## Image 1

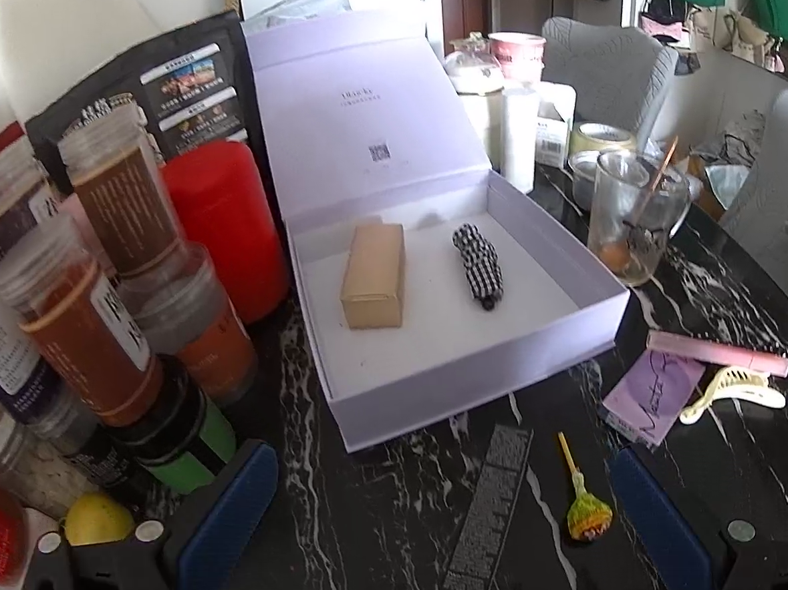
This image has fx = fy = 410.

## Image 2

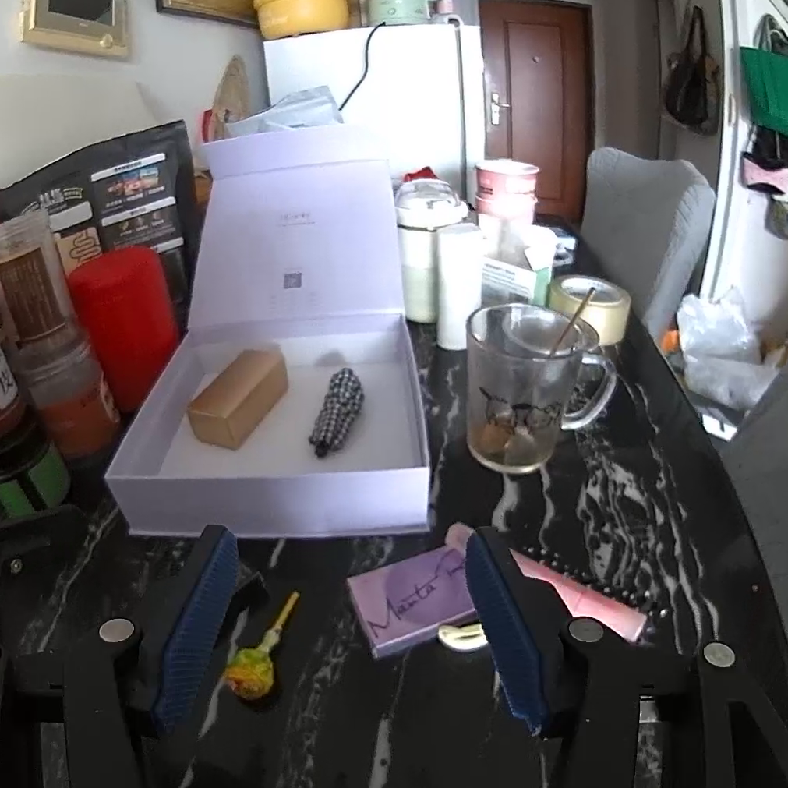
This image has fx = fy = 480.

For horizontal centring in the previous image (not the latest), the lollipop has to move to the left.
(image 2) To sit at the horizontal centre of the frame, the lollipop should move right.
